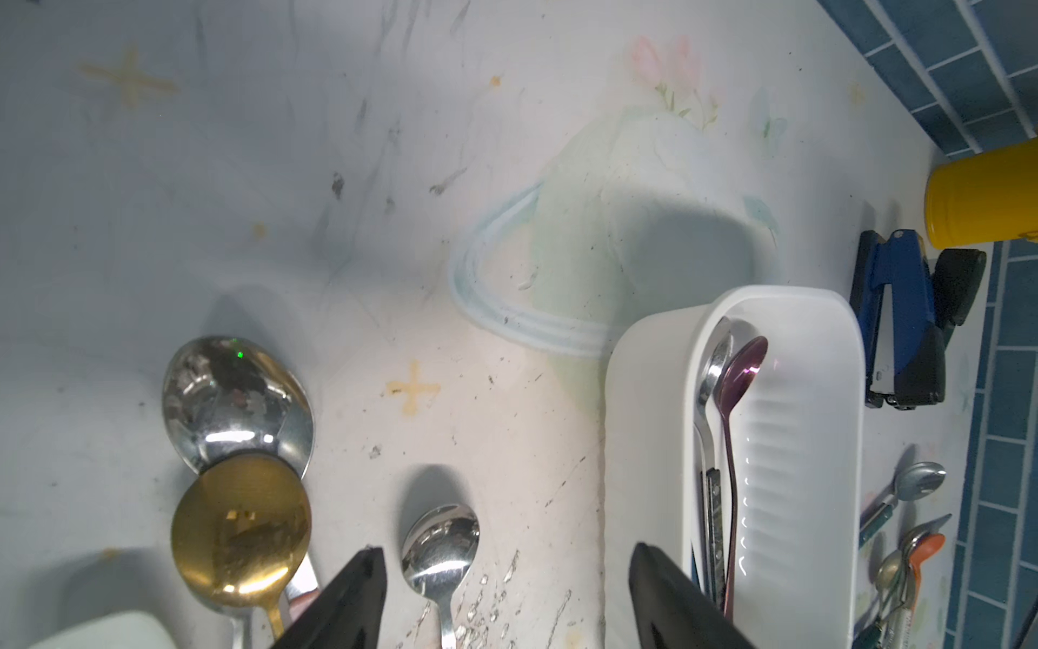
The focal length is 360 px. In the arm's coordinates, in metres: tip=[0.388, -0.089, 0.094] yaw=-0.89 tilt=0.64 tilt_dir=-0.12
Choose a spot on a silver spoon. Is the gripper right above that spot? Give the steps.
Silver spoon: at (441, 542)
Where the gripper would land: (426, 449)
Gap right in the image ≈ 0.000 m
Gap up in the image ≈ -0.030 m
Image right, in the arm's axes = (cos(yaw), sin(yaw)) = (cos(-0.89), sin(-0.89)) = (0.629, -0.777)
Image up, in the arm's axes = (-sin(yaw), cos(yaw)) = (0.777, 0.629)
Move = gap right · image right + gap up · image up = 0.000 · (0.629, -0.777) + (-0.030) · (0.777, 0.629) = (-0.023, -0.019) m
New position = tip + move = (0.388, -0.089) + (-0.023, -0.019) = (0.365, -0.108) m
Distance to move = √((-0.023)² + (-0.019)²) = 0.030 m
Lined up (within 0.02 m)? 0.030 ≥ 0.02, so no
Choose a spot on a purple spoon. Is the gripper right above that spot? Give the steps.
Purple spoon: at (740, 372)
Where the gripper would land: (426, 449)
Gap right in the image ≈ 0.208 m
Gap up in the image ≈ 0.023 m
Image right, in the arm's axes = (cos(yaw), sin(yaw)) = (cos(-0.89), sin(-0.89)) = (0.629, -0.777)
Image up, in the arm's axes = (-sin(yaw), cos(yaw)) = (0.777, 0.629)
Move = gap right · image right + gap up · image up = 0.208 · (0.629, -0.777) + 0.023 · (0.777, 0.629) = (0.149, -0.147) m
New position = tip + move = (0.388, -0.089) + (0.149, -0.147) = (0.537, -0.236) m
Distance to move = √(0.149² + (-0.147)²) = 0.209 m
Lined up (within 0.02 m)? 0.209 ≥ 0.02, so no
